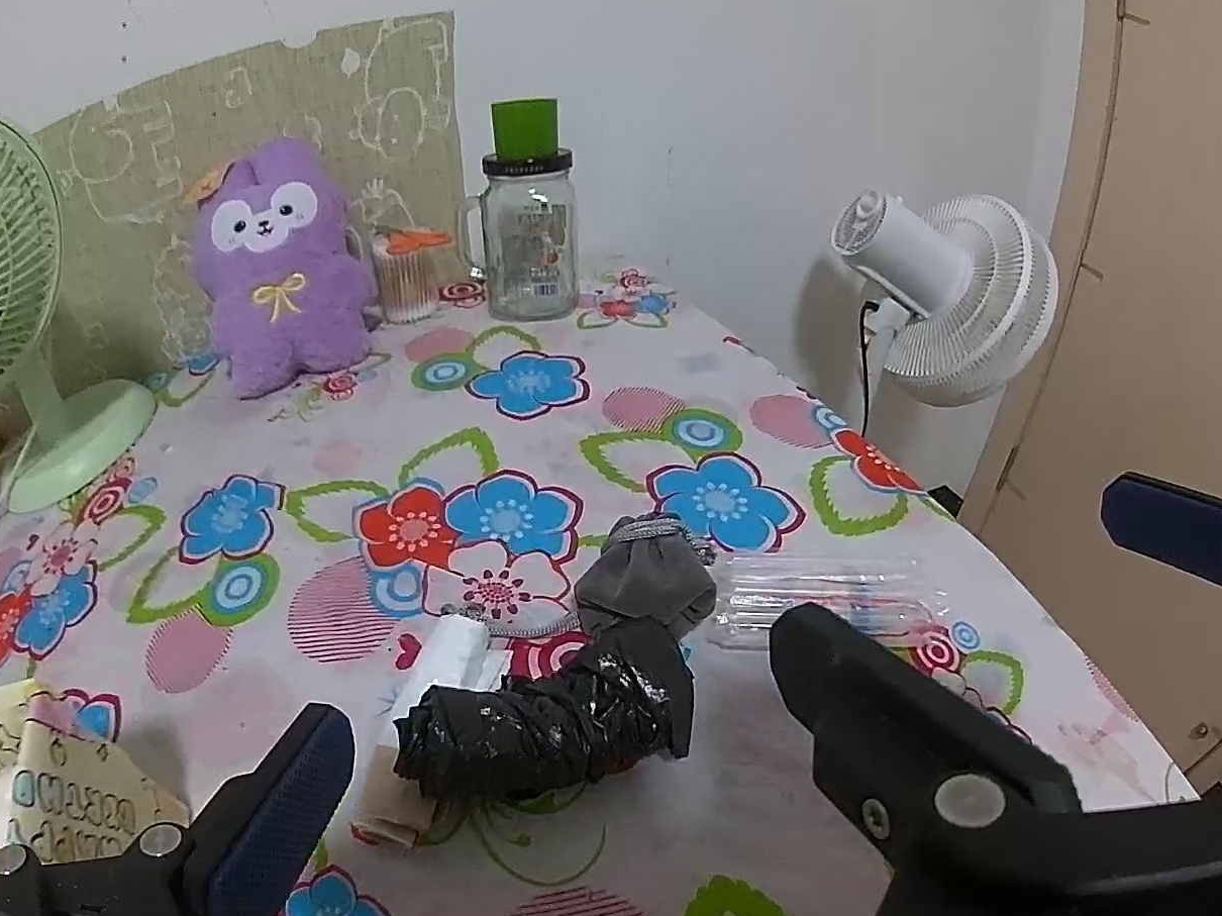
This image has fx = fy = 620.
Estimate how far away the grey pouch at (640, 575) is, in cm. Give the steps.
Physical size ≈ 5.2 cm
Endpoints: (585, 574), (710, 577)
Size in the image = √((710 - 585)² + (577 - 574)²) = 125 px
Distance from the camera = focal length · physical size / size in the image = 620 · 5.2 / 125 = 25.8 cm
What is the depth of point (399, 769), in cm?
19.1
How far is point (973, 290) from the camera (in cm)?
59.0
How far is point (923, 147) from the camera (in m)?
0.682
